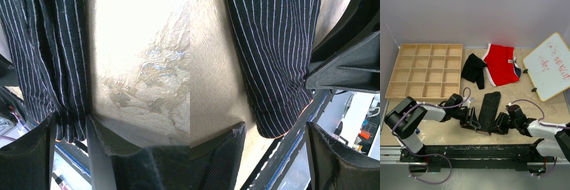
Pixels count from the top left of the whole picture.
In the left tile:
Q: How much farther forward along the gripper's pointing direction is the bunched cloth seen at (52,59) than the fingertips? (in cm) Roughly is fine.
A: Estimated 1cm.
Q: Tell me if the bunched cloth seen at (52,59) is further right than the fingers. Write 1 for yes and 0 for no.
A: 0
